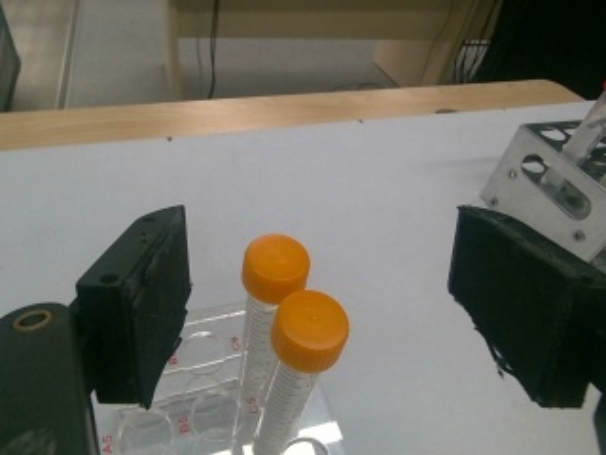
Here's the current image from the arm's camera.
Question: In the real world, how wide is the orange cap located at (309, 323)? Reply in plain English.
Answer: 0.019 metres

